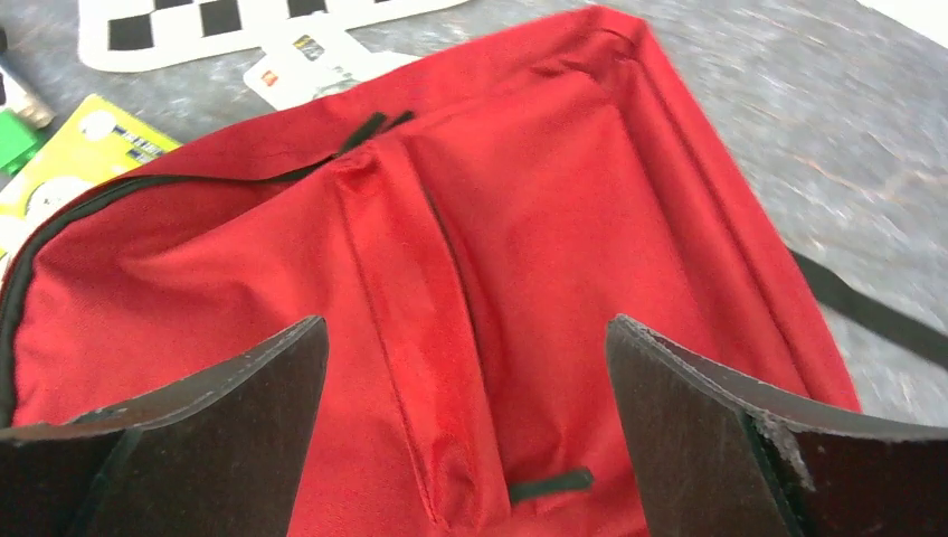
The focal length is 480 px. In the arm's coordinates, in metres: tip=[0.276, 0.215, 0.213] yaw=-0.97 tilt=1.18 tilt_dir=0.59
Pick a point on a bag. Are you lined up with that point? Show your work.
Bag: at (495, 200)
Spot straight below the gripper: (461, 362)
Gap right in the picture ≈ 0.020 m
Gap up in the picture ≈ 0.102 m
Picture right, in the arm's axes = (cos(yaw), sin(yaw)) = (cos(-0.97), sin(-0.97)) = (0.565, -0.825)
Picture up, in the arm's axes = (-sin(yaw), cos(yaw)) = (0.825, 0.565)
Move = gap right × picture right + gap up × picture up = 0.020 × (0.565, -0.825) + 0.102 × (0.825, 0.565) = (0.095, 0.041) m
Target = tip + move = (0.276, 0.215) + (0.095, 0.041) = (0.371, 0.256) m
Length of the move = √(0.095² + 0.041²) = 0.103 m
Lined up (within 0.02 m)? 0.103 ≥ 0.02, so no
